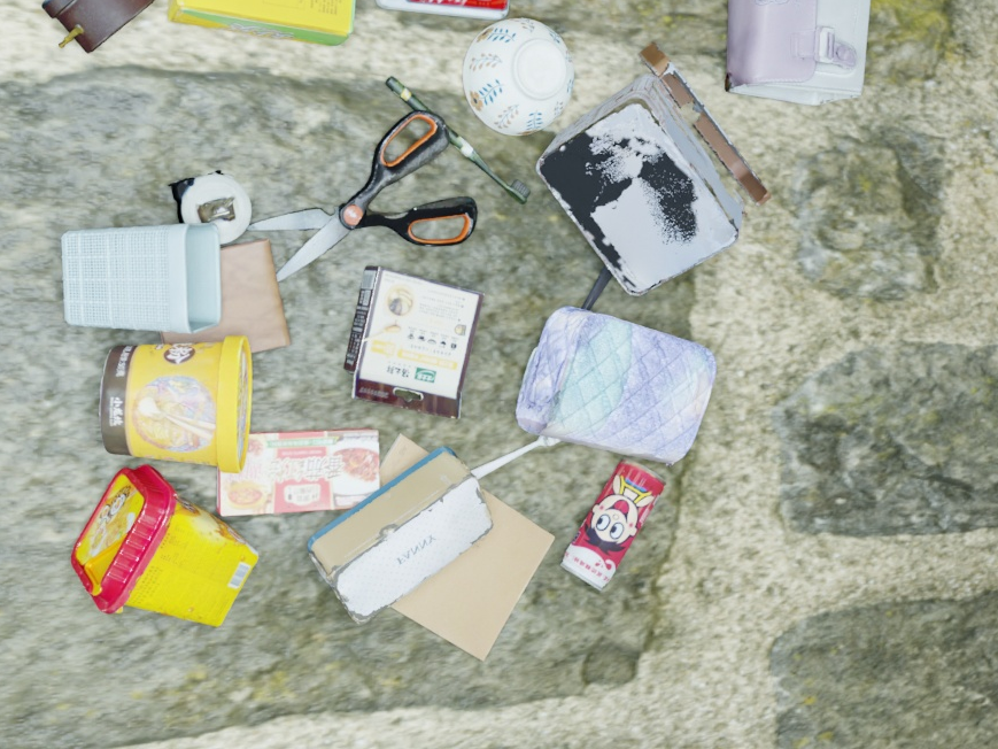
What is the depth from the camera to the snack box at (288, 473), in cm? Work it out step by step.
Edges: (217, 475), (379, 468)
Physical size parallel to the image plane ~ 15.3 cm
Size in pixels = sqrt((379 - 217)**2 + (475 - 468)**2) = 162 px
Focal length ~ 1050 px
Depth = focal length * physical size / size in pixels = 1050 * 15.3 / 162 = 99.2 cm
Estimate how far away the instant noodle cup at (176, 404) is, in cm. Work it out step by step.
Edges: (100, 404), (251, 404)
Physical size parallel to the image plane ~ 13.0 cm
Size in pixels = 251 - 100 = 151 px
Depth = focal length * physical size / size in pixels = 1050 * 13.0 / 151 = 90.4 cm
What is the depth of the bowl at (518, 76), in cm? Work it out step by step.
Edges: (518, 17), (518, 136)
Physical size parallel to the image plane ~ 11.5 cm
Size in pixels = 136 - 17 = 119 px
Depth = focal length * physical size / size in pixels = 1050 * 11.5 / 119 = 101.5 cm
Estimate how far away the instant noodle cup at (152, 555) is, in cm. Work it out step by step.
Edges: (89, 517), (234, 601)
Physical size parallel to the image plane ~ 14.7 cm
Size in pixels = sqrt((234 - 89)**2 + (601 - 517)**2) = 168 px
Depth = focal length * physical size / size in pixels = 1050 * 14.7 / 168 = 91.9 cm
